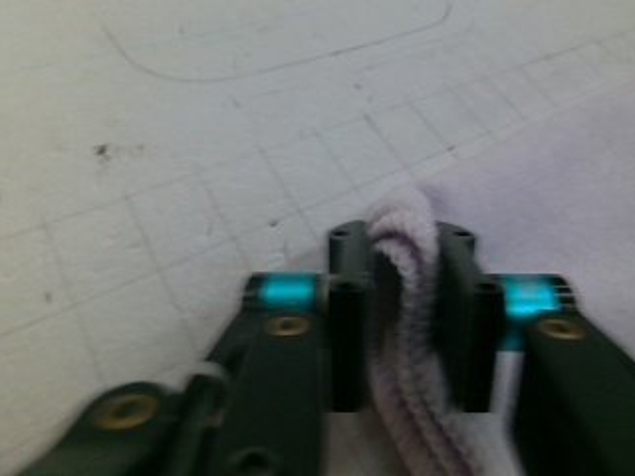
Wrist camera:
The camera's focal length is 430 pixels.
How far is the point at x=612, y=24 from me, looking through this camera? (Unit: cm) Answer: approximately 20.5 centimeters
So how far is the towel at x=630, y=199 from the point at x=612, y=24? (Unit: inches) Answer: approximately 4.9 inches
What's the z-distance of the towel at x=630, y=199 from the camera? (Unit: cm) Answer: approximately 13.8 centimeters
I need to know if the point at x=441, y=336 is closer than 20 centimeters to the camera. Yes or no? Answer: yes
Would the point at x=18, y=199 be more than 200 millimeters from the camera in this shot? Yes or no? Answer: no
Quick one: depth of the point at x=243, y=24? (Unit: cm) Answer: approximately 16.4 centimeters
